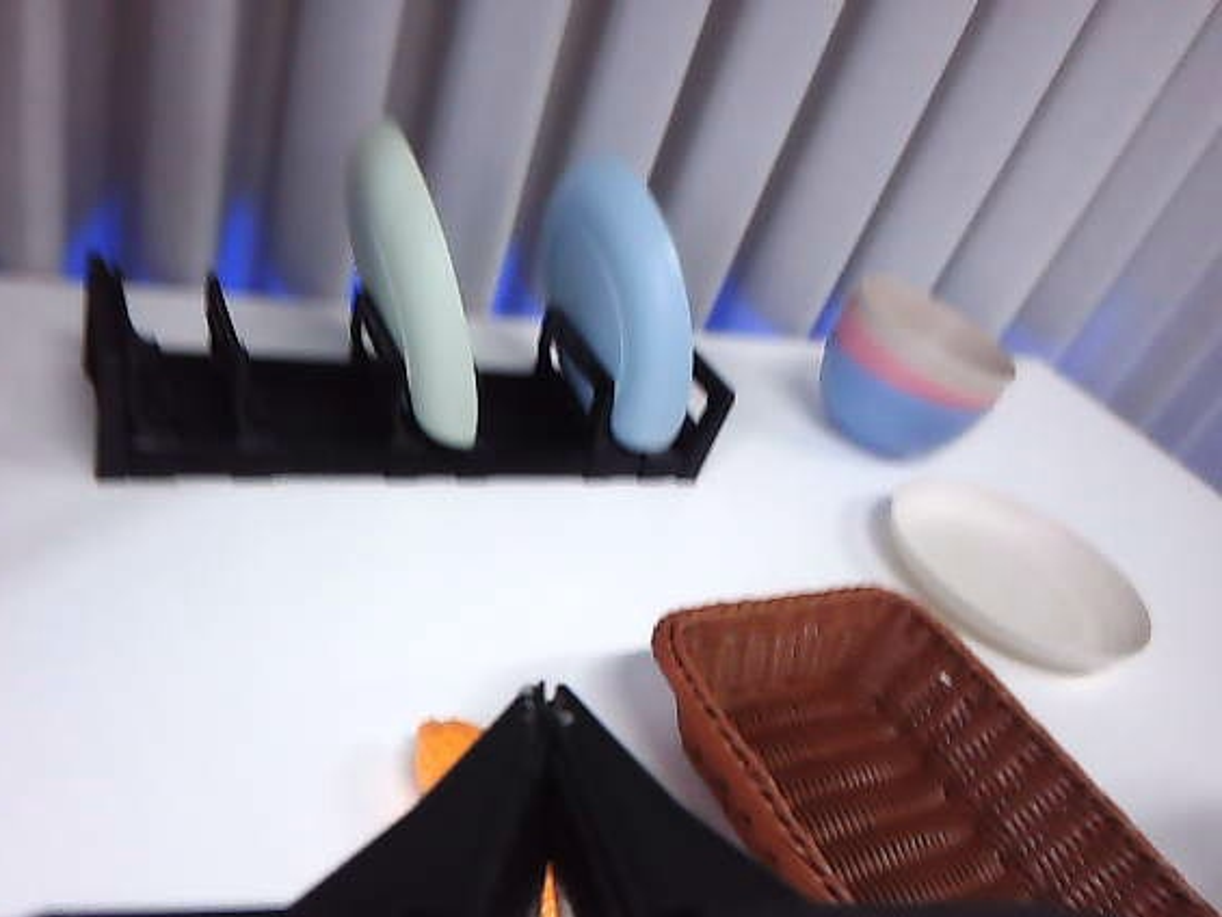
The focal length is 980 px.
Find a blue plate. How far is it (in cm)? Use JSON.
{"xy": [608, 260], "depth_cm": 58.9}
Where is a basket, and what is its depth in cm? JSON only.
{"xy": [868, 758], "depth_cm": 51.0}
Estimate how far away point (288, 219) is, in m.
0.72
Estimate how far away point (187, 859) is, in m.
0.39
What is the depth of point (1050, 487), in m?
0.90
